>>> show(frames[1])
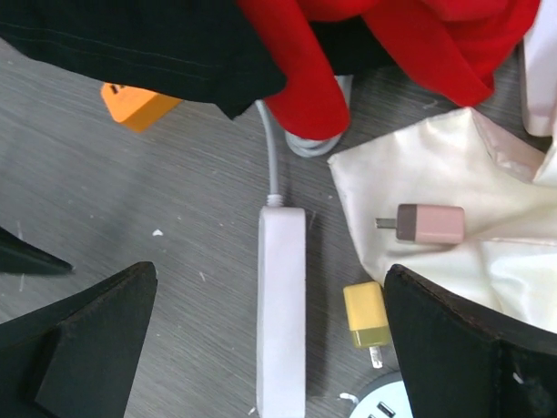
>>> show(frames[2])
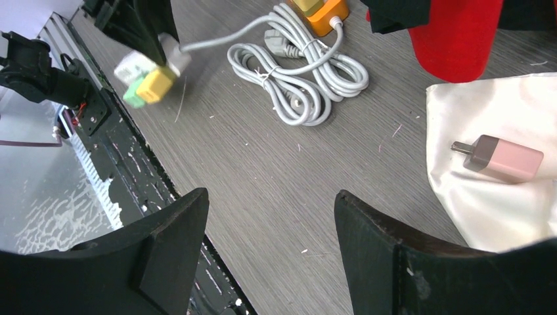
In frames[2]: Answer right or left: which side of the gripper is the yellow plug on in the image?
left
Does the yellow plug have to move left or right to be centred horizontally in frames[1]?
left
